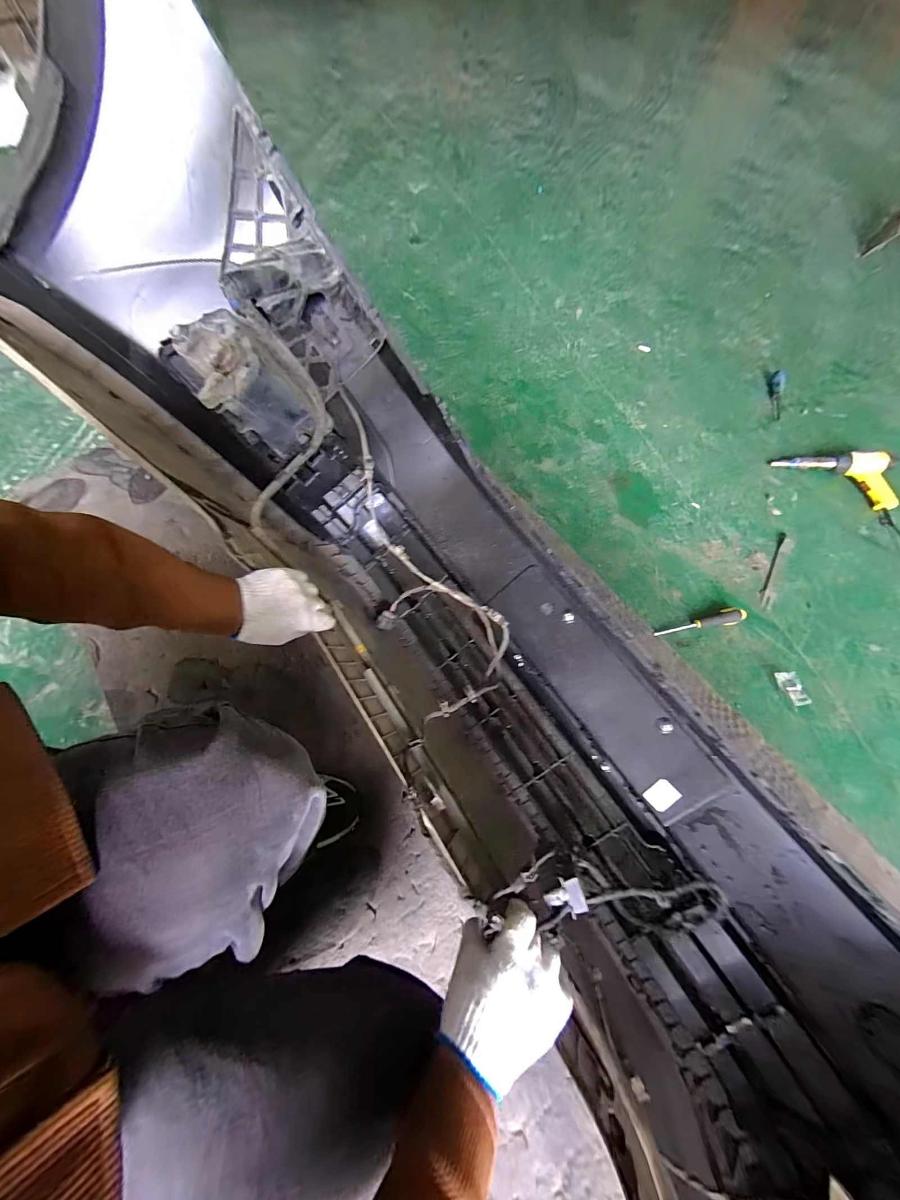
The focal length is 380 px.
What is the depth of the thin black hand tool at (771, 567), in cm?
92.6
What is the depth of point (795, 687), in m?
0.78
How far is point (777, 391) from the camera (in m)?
1.19
